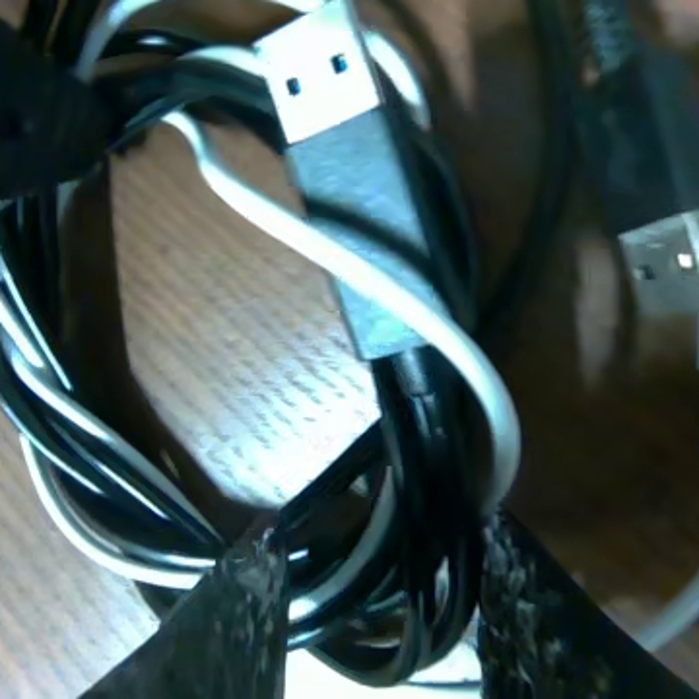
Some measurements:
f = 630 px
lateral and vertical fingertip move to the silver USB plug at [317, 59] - left by 0.7cm / up by 7.1cm
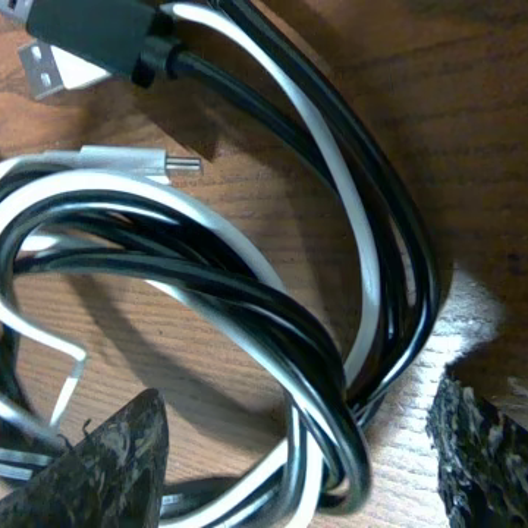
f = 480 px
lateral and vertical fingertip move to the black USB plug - left by 3.4cm / up by 7.4cm
